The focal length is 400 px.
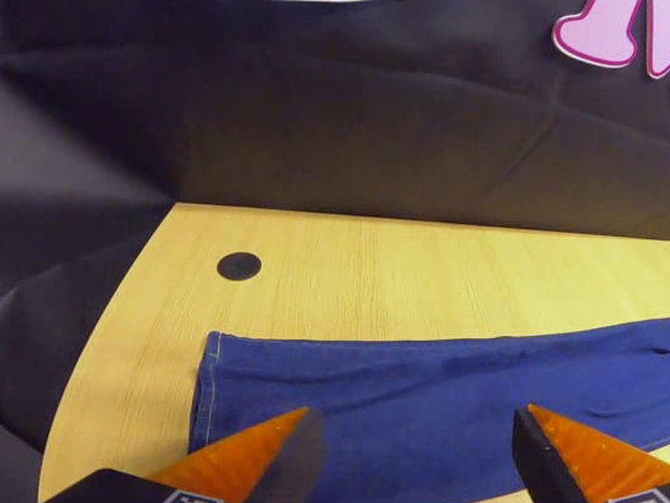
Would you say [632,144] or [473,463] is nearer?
[473,463]

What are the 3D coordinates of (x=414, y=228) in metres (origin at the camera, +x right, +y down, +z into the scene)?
(0.116, -0.038, 0.571)

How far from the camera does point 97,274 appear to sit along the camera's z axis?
53.4 cm

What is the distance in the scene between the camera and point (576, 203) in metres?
0.515

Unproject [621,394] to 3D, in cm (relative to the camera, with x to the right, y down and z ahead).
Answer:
(30.4, 18.8, 32.7)

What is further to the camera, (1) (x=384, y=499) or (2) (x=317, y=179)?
(2) (x=317, y=179)

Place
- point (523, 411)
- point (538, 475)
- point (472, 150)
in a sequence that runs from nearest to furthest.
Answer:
point (538, 475), point (523, 411), point (472, 150)

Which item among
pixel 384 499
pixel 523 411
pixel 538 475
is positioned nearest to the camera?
pixel 538 475

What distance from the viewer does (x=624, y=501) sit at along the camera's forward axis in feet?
0.181

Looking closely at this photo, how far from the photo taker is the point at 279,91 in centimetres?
39.1

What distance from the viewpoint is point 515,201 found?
1.729ft

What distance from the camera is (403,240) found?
0.549 meters

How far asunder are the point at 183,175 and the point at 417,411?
1.449ft

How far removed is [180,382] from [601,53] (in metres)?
0.586

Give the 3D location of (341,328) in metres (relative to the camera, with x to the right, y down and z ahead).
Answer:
(0.005, 0.095, 0.422)

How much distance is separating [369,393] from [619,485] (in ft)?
0.994

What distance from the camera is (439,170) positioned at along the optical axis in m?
0.487

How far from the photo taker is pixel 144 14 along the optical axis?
29.8cm

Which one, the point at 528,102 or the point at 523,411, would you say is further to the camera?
the point at 528,102

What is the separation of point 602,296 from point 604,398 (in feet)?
0.635

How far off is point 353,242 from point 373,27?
316 mm

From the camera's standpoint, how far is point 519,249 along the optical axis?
0.541m

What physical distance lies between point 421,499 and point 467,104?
446mm
